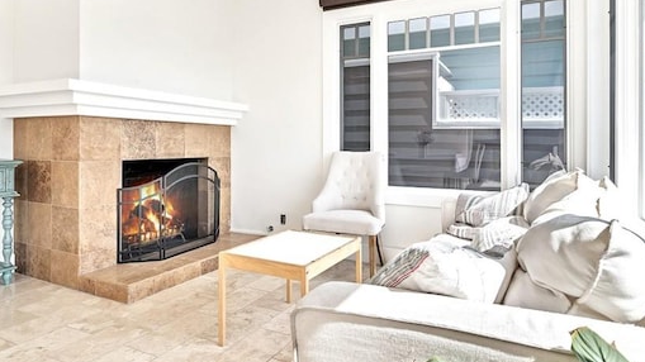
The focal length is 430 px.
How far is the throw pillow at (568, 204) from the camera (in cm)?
211.7
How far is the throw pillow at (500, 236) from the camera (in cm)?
235.4
